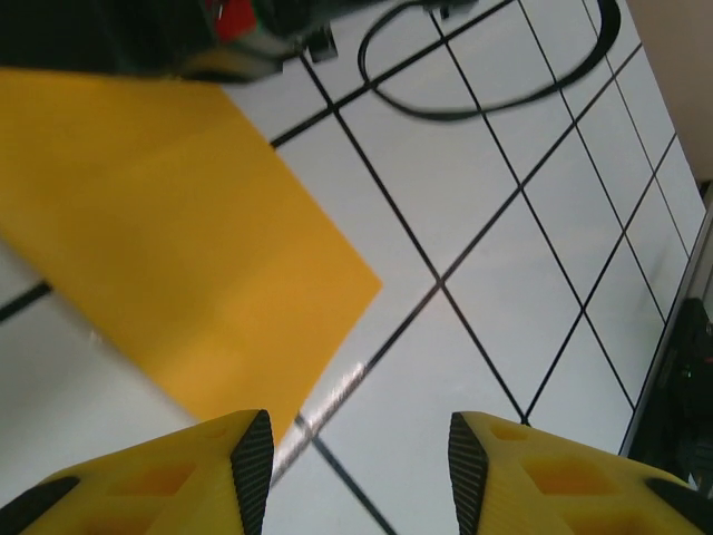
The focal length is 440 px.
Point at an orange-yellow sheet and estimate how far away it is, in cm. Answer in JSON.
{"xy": [149, 201], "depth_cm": 14.9}
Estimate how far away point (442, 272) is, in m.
0.229
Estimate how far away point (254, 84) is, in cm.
17.8
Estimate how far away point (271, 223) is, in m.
0.175
